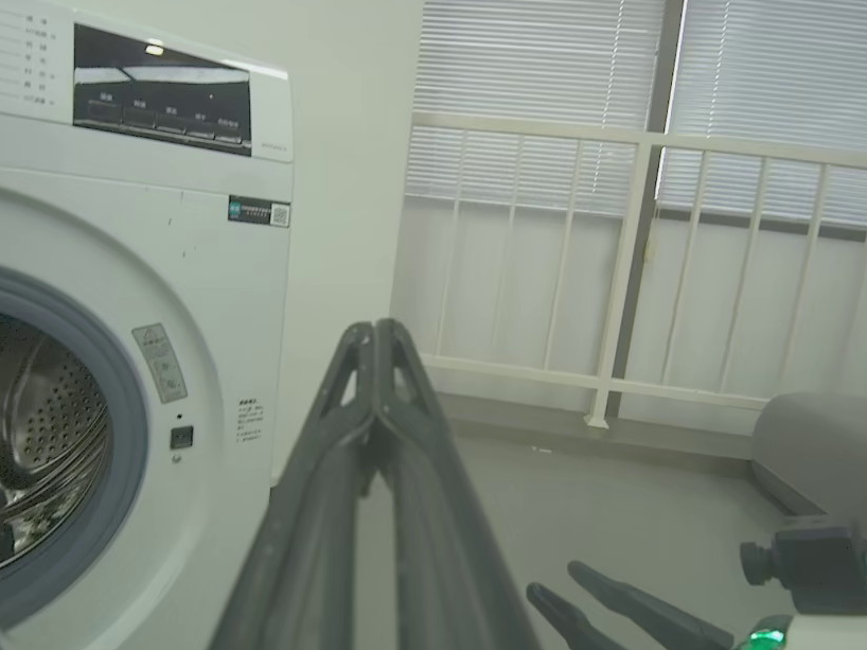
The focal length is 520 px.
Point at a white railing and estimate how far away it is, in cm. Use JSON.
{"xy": [646, 141], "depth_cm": 155.9}
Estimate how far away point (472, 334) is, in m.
1.841
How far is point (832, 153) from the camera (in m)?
1.508
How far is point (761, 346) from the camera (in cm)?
163.3
